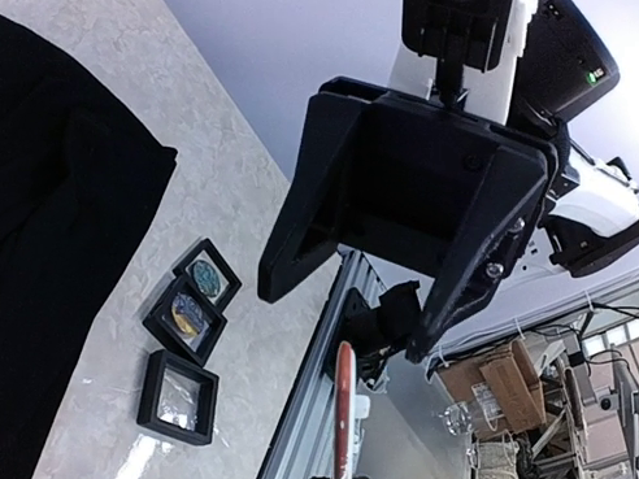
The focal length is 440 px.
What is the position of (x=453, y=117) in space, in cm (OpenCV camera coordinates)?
(5.2, -4.8, 16.8)

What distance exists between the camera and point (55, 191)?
1.106ft

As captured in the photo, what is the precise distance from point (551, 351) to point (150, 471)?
80.2 cm

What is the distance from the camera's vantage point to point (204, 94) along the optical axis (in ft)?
2.091

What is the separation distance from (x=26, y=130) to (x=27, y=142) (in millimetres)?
13

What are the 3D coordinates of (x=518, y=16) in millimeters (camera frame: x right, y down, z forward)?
(65, -74, 128)

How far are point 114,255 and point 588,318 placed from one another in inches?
32.81

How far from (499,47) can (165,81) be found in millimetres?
529

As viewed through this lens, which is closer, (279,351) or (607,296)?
(279,351)

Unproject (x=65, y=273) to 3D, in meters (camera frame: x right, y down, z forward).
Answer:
(-0.205, 0.025, 0.329)

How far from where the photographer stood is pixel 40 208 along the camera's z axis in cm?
32.3

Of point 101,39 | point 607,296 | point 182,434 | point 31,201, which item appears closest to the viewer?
point 31,201

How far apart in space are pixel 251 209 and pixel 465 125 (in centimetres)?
48.2

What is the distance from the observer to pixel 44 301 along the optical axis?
30.3 centimetres

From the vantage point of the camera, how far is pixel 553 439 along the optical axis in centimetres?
330.8

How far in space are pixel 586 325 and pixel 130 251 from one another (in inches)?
32.24

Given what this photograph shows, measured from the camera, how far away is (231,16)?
696 mm

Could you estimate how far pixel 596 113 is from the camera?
61.7 centimetres

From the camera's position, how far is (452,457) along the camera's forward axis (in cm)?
82.5

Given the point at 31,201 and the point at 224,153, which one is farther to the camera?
the point at 224,153

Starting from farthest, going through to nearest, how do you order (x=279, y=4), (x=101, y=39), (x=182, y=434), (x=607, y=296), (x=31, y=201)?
(x=607, y=296), (x=279, y=4), (x=101, y=39), (x=182, y=434), (x=31, y=201)

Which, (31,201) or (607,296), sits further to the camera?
(607,296)

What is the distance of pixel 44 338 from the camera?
291 millimetres
